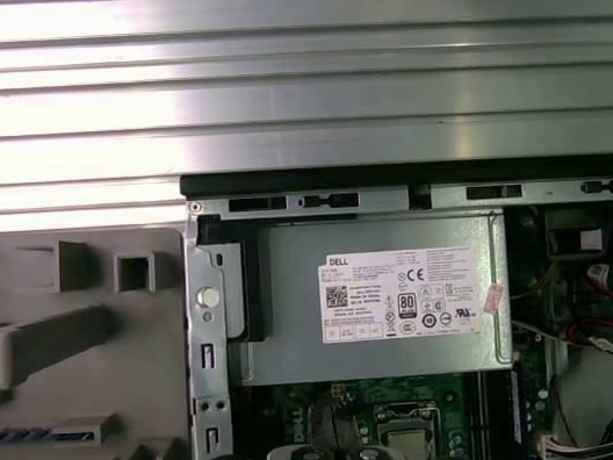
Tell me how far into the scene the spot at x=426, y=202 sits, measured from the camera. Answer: 21.6 centimeters, roughly.
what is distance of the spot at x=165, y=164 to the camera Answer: I'd estimate 38.2 centimeters.
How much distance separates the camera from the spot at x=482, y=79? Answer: Roughly 39.4 centimeters.
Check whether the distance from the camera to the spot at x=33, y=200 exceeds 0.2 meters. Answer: Yep.
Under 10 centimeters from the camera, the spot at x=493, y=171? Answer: Nope.
